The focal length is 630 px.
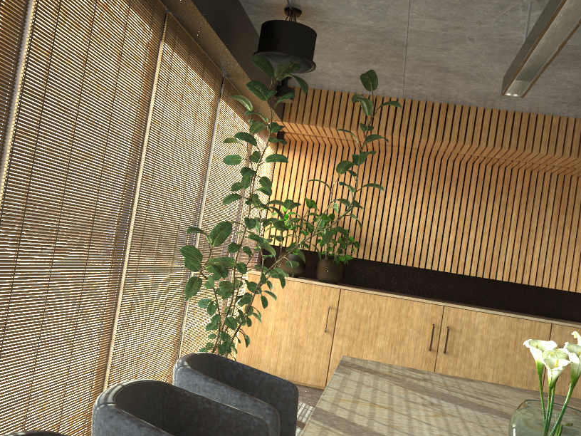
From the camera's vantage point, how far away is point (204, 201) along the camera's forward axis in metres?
5.73

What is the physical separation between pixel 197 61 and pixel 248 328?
380cm

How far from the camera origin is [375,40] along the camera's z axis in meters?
5.48

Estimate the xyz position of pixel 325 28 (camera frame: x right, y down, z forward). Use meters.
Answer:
(0.30, -1.60, 5.38)

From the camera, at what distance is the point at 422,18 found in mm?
4850

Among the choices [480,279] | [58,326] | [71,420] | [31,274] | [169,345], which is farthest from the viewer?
[480,279]

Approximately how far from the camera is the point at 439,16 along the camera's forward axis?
15.6ft

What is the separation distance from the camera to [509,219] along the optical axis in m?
7.99

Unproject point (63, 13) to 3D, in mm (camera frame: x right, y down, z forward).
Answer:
(-1100, -989, 3083)

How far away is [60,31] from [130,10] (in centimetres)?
78

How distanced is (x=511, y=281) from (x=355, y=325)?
2.08 meters

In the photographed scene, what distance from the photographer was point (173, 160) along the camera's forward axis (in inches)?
189

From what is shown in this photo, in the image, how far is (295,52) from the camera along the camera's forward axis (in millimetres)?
4872

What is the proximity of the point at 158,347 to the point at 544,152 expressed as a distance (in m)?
4.58

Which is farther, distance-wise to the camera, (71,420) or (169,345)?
(169,345)

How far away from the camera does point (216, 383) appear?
3.13 meters

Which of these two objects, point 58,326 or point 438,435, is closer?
point 438,435

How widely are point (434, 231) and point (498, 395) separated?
14.6ft

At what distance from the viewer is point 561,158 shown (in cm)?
697

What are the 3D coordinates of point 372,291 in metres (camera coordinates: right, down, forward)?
(0.99, 0.89, 7.57)

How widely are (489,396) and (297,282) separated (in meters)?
4.19

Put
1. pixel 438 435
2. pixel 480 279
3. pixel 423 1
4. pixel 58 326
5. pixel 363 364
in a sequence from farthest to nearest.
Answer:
pixel 480 279 > pixel 423 1 > pixel 363 364 > pixel 58 326 > pixel 438 435

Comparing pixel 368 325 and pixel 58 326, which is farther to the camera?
pixel 368 325
